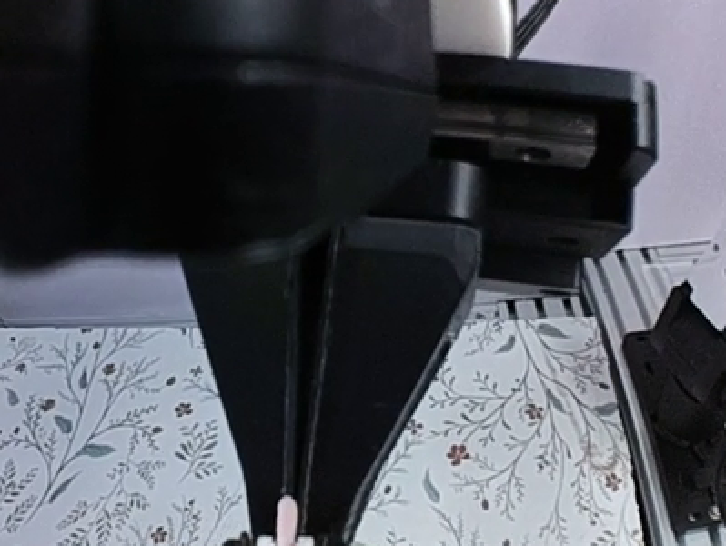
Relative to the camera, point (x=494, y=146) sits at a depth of 9.3 centimetres.
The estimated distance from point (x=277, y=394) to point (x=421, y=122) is 5.4 centimetres.
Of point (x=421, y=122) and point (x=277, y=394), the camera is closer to point (x=421, y=122).
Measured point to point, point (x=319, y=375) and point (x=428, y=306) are 2.0 centimetres apart.
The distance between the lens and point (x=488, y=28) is 7.9 centimetres.
